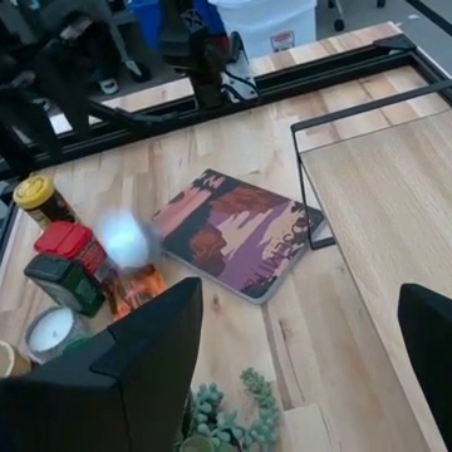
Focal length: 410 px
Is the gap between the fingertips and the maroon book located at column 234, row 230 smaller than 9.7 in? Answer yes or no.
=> no
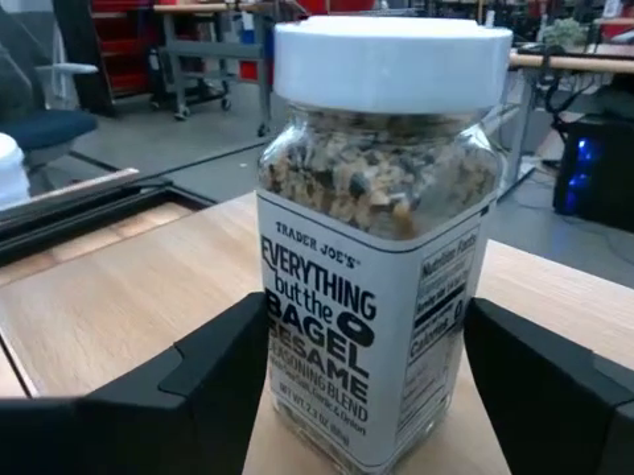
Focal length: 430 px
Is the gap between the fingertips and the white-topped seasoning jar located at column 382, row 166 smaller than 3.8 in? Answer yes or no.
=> yes
